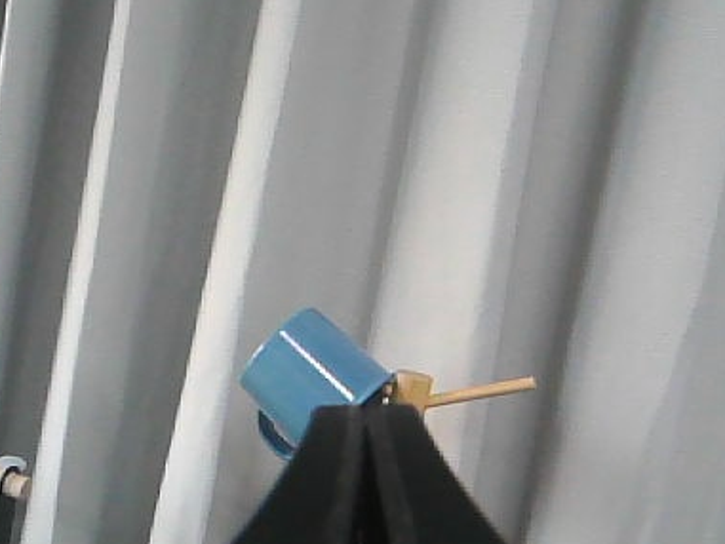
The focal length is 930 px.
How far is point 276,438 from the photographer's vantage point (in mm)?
591

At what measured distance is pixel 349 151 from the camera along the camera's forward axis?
2.246 ft

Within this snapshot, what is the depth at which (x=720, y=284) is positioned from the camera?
0.584 metres

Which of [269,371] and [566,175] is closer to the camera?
[269,371]

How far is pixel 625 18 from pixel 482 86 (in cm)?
10.4

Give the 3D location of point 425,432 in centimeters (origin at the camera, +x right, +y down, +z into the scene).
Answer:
(0.7, 1.8, 10.5)

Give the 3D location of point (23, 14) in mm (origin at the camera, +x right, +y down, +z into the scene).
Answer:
(-246, -188, 680)

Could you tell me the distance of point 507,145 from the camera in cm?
61.0

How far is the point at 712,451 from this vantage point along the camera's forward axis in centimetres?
60.2

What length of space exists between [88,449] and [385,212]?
0.971 ft

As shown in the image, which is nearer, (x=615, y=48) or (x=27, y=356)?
(x=615, y=48)

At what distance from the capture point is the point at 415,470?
0.309ft

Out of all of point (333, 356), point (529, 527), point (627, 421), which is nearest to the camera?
point (333, 356)

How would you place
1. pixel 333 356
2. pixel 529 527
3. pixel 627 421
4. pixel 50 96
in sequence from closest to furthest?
pixel 333 356 < pixel 627 421 < pixel 529 527 < pixel 50 96

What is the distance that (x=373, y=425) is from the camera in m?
0.105

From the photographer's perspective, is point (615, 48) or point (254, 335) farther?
point (254, 335)

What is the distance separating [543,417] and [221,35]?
14.44 inches

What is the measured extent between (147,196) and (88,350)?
0.125 metres

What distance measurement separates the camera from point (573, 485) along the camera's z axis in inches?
24.94

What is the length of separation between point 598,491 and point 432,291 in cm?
17.0

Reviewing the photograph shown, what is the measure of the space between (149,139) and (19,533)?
32.8 centimetres

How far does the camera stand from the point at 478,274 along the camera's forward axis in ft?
2.049

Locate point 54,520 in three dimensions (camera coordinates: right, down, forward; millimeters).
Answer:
(-236, 190, 727)
